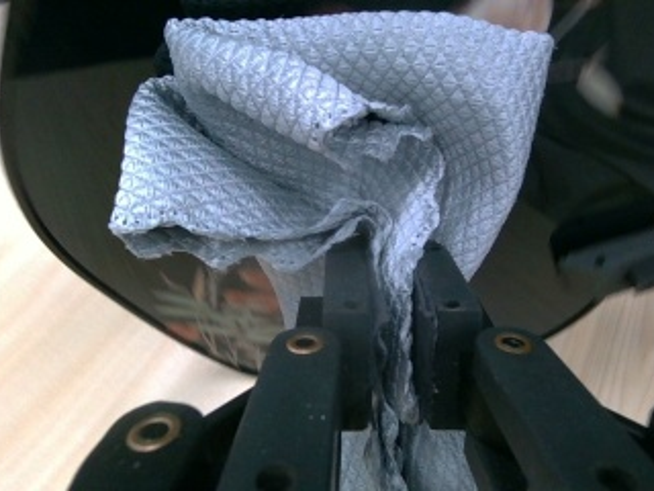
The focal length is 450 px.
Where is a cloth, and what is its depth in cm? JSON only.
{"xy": [334, 127], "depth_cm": 7.6}
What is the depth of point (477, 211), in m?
0.10
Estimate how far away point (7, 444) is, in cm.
20.4
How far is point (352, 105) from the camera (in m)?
0.07
